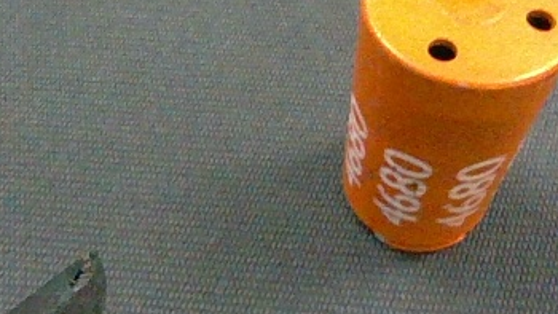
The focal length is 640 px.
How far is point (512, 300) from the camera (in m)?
0.17
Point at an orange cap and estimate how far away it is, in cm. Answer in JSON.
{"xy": [469, 34], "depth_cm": 12.0}
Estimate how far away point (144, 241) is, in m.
0.18
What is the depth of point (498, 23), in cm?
12.1
